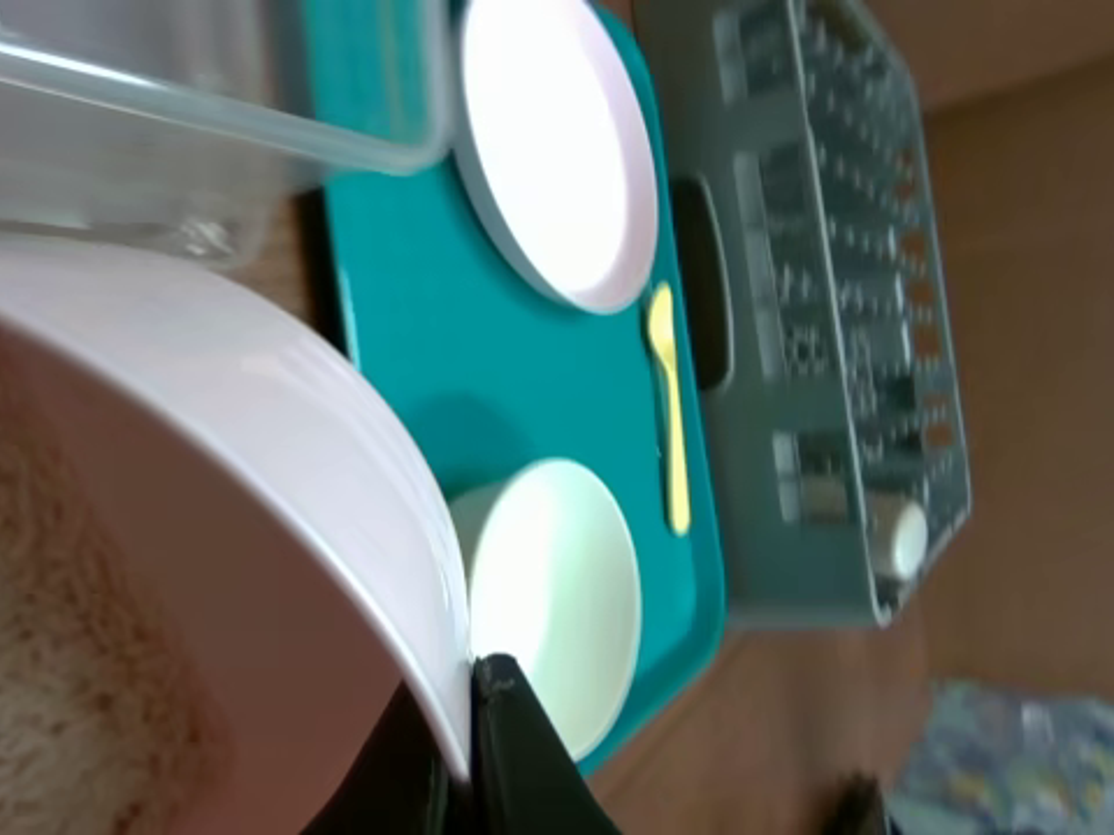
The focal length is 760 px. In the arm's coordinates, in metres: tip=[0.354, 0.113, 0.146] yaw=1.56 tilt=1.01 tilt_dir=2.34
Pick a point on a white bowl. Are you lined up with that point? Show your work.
White bowl: at (539, 523)
Where the gripper would land, going straight down: (14, 612)
Gap right in the image ≈ 0.184 m
Gap up in the image ≈ 0.030 m
Image right, in the arm's axes = (cos(yaw), sin(yaw)) = (cos(1.56), sin(1.56)) = (0.011, 1.000)
Image up, in the arm's axes = (-sin(yaw), cos(yaw)) = (-1.000, 0.011)
Move = gap right × image right + gap up × image up = 0.184 × (0.011, 1.000) + 0.030 × (-1.000, 0.011) = (-0.028, 0.184) m
Goal = tip + move = (0.354, 0.113) + (-0.028, 0.184) = (0.326, 0.297) m
Length of the move = √((-0.028)² + 0.184²) = 0.186 m
Lined up (within 0.02 m)? 0.186 ≥ 0.02, so no
